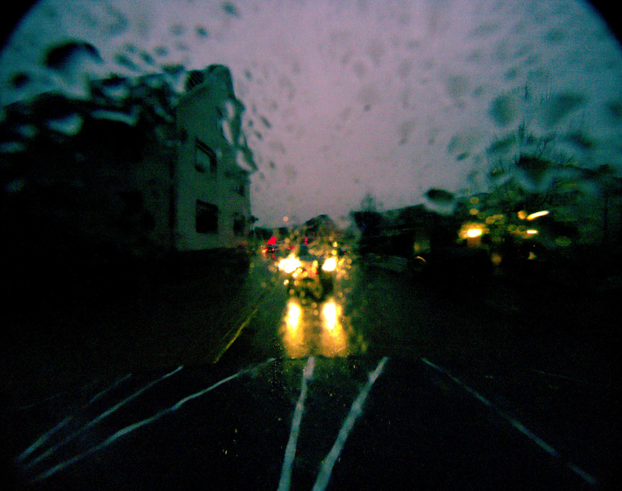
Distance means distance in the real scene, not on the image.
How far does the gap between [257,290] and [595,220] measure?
2776cm

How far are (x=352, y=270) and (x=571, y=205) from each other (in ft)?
71.4

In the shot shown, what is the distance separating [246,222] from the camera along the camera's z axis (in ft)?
50.9

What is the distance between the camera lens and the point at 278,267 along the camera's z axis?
1715 cm

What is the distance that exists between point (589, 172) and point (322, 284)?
102 ft

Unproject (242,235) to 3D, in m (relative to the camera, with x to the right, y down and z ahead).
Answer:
(-4.85, -0.85, 15.29)

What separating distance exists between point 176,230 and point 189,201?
1507 mm

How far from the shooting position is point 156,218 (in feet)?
27.5

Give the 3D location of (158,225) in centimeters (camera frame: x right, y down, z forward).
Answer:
(-588, -86, 837)

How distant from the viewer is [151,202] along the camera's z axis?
8.40m

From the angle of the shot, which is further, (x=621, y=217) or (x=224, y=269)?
(x=621, y=217)

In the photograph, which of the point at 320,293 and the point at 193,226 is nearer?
the point at 320,293

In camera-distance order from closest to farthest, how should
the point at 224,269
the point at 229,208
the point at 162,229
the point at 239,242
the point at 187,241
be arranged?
1. the point at 162,229
2. the point at 187,241
3. the point at 224,269
4. the point at 229,208
5. the point at 239,242

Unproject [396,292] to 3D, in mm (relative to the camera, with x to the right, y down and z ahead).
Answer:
(2997, 1586, 7800)

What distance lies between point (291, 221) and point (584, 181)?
39846 mm

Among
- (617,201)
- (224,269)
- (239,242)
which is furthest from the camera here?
(617,201)

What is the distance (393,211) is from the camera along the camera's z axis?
5700 centimetres

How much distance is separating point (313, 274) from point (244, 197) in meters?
9.46

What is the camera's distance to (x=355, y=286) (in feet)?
28.8

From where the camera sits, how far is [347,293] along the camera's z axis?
769 centimetres

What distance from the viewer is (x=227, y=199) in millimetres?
12581

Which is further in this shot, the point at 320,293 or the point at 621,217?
the point at 621,217

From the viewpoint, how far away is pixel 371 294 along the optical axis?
739 cm
